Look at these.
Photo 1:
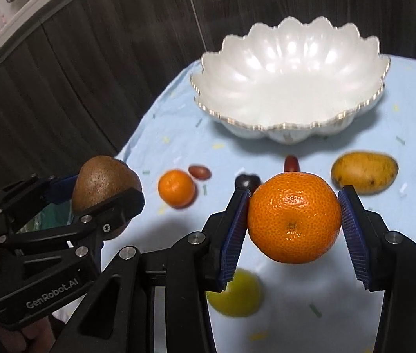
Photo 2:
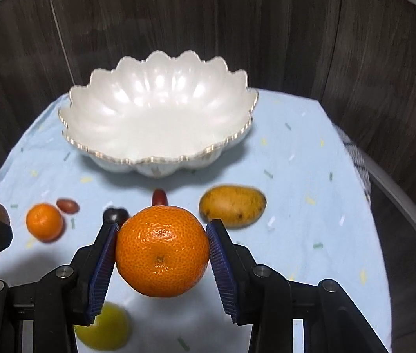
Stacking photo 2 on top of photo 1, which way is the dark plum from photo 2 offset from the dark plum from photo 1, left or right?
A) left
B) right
A)
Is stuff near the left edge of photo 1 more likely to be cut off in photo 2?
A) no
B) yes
B)
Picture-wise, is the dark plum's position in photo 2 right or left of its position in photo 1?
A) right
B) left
B)
